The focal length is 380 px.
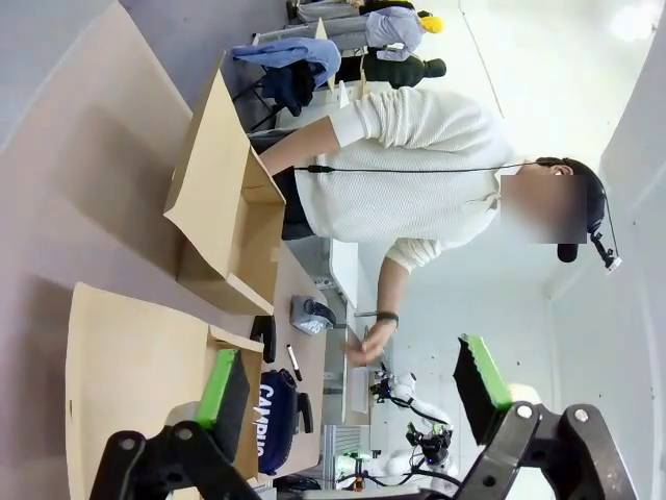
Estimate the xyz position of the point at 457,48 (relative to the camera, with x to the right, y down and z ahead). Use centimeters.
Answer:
(112.8, -187.4, 294.1)

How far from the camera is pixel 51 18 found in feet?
0.89

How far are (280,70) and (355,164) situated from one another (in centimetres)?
174.9

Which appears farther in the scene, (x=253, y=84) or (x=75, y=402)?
(x=253, y=84)

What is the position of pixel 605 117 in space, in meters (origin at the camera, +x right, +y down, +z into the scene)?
(2.217, -1.125, 2.360)

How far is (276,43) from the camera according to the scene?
220.5 centimetres

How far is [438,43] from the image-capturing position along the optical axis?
3016 mm

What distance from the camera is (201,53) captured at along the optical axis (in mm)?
1925

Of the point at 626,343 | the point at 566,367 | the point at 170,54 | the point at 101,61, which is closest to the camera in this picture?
the point at 101,61

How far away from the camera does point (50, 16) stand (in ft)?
0.88

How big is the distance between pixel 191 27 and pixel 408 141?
1739 mm

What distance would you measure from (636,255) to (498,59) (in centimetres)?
198.1

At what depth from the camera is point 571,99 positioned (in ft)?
8.17

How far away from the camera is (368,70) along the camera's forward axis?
8.811ft

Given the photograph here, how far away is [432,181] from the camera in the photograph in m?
0.90

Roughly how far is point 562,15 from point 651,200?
6.302 feet

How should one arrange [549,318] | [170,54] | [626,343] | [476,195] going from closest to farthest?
1. [476,195]
2. [170,54]
3. [626,343]
4. [549,318]

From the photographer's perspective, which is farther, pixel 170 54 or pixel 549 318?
pixel 549 318

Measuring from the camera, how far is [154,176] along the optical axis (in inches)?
19.14

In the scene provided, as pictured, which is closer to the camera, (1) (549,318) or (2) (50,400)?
(2) (50,400)

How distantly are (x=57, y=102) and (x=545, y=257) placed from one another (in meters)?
3.88

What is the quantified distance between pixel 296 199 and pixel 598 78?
9.805 ft

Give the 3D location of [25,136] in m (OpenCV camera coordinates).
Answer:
(-0.303, -0.117, 0.270)
